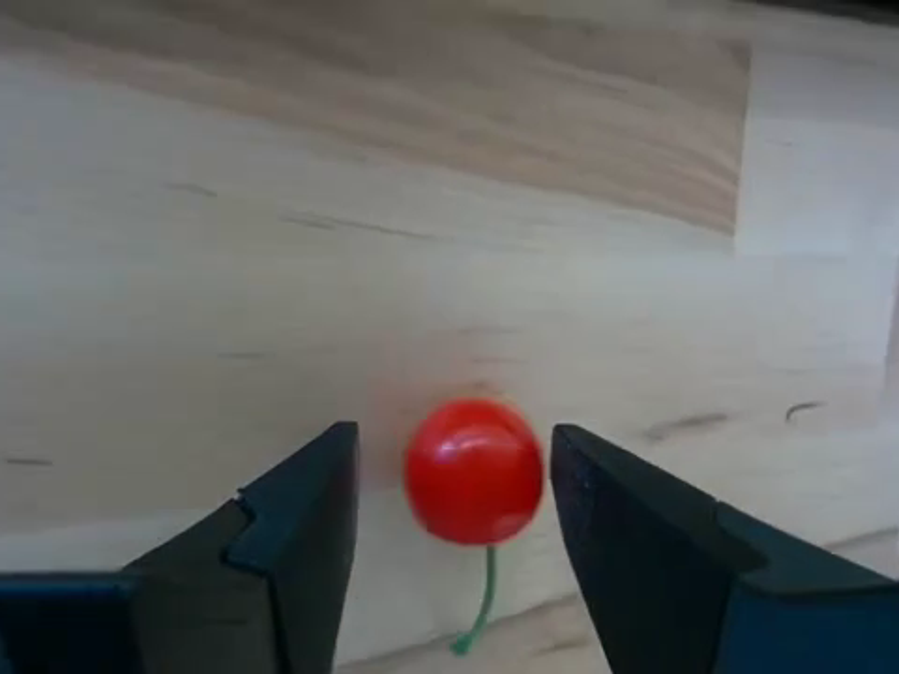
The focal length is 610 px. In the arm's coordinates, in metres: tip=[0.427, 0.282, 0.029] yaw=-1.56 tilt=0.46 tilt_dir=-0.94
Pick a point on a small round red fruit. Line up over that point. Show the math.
Small round red fruit: pixel (474, 457)
Where the gripper would land: (439, 439)
Offset right in the picture ≈ 0.007 m
Offset up in the picture ≈ -0.004 m
Picture right, in the arm's axes = (cos(yaw), sin(yaw)) = (cos(-1.56), sin(-1.56)) = (0.011, -1.000)
Picture up, in the arm's axes = (-sin(yaw), cos(yaw)) = (1.000, 0.011)
Move = offset right × picture right + offset up × picture up = 0.007 × (0.011, -1.000) + (-0.004) × (1.000, 0.011) = (-0.004, -0.007) m
New position = tip + move = (0.427, 0.282) + (-0.004, -0.007) = (0.423, 0.275) m
Length of the move = √((-0.004)² + (-0.007)²) = 0.008 m
Already lined up (within 0.02 m)? 0.008 < 0.02, so yes
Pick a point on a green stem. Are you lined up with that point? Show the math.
Green stem: pixel (461, 646)
Where the gripper would land: (439, 439)
Offset right in the picture ≈ 0.011 m
Offset up in the picture ≈ -0.052 m
Picture right, in the arm's axes = (cos(yaw), sin(yaw)) = (cos(-1.56), sin(-1.56)) = (0.011, -1.000)
Picture up, in the arm's axes = (-sin(yaw), cos(yaw)) = (1.000, 0.011)
Move = offset right × picture right + offset up × picture up = 0.011 × (0.011, -1.000) + (-0.052) × (1.000, 0.011) = (-0.052, -0.012) m
New position = tip + move = (0.427, 0.282) + (-0.052, -0.012) = (0.375, 0.270) m
Length of the move = √((-0.052)² + (-0.012)²) = 0.053 m
Lined up (within 0.02 m)? 0.053 ≥ 0.02, so no
